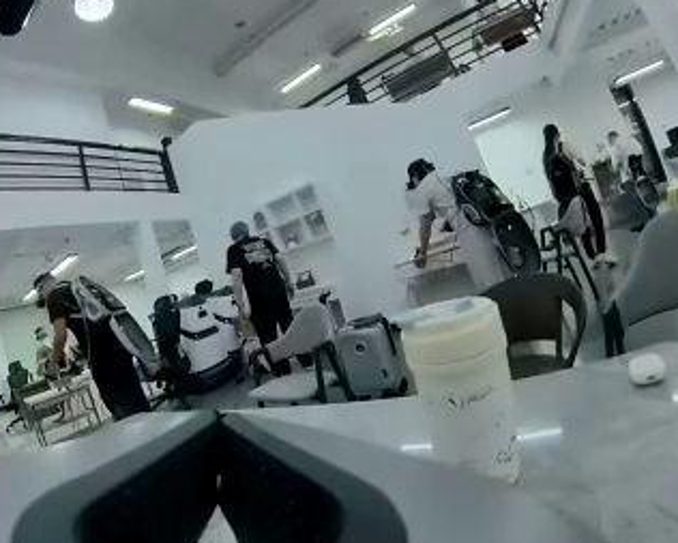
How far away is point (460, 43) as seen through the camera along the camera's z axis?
4448 mm

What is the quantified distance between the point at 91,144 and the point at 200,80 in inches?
132.27

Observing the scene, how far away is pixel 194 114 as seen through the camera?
5.853 m

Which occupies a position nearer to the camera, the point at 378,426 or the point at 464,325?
the point at 464,325

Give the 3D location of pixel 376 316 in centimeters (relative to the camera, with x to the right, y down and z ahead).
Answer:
(23.8, 28.0, 210.5)

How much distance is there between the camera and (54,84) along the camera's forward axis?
3.016 m

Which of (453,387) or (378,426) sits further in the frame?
(378,426)

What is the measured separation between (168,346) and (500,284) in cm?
273.4

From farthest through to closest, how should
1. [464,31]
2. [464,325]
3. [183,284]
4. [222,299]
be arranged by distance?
[183,284] > [464,31] > [222,299] > [464,325]

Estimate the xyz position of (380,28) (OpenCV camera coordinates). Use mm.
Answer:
(1258, -5260, 6433)

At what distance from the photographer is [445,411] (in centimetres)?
29.2

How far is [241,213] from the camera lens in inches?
158.10

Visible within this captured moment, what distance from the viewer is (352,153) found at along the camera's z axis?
344.8 centimetres

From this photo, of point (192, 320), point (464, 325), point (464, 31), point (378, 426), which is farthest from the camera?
point (464, 31)

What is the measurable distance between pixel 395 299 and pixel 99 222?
357.7cm

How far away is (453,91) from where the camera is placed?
14.425ft

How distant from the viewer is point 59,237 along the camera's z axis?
298.3 centimetres

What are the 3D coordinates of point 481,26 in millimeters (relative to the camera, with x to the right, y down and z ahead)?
(2362, -3483, 4256)

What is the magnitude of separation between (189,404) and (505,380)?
11.358 feet

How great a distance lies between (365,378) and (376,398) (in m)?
0.158

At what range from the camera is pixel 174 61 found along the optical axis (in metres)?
5.094

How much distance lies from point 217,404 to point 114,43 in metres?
5.901

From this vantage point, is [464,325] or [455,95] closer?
[464,325]
